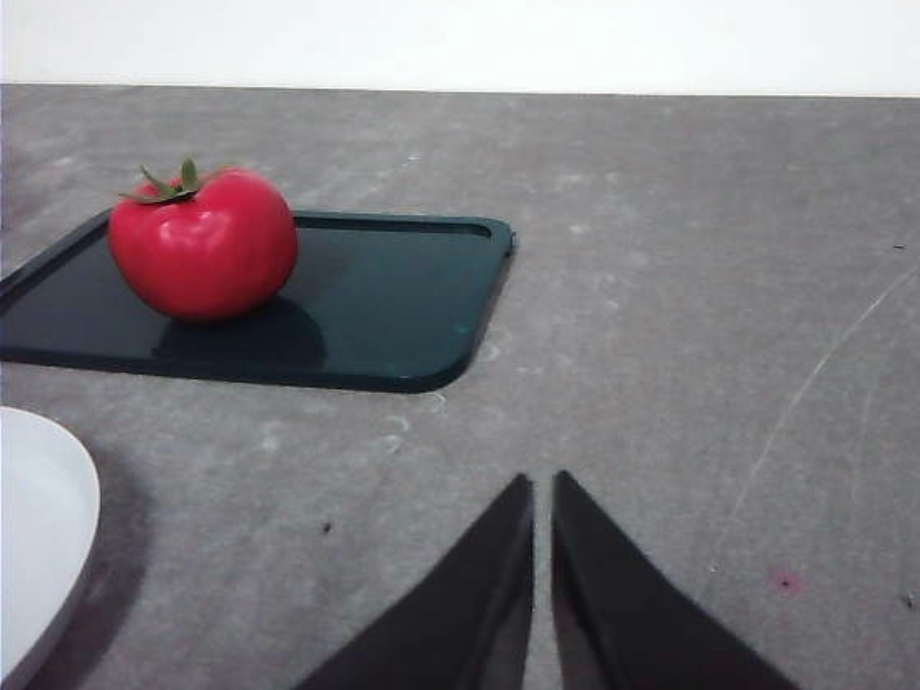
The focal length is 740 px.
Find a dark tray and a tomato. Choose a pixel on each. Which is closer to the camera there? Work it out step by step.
Dark tray: at (381, 309), depth ≈ 38.5 cm
Tomato: at (202, 247), depth ≈ 34.1 cm
Compare the depths: 34.1 < 38.5
Closer to the camera: tomato
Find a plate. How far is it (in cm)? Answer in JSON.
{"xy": [50, 470], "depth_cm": 28.3}
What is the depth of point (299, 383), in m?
0.34
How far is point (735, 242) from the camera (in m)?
0.44
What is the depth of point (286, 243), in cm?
37.1
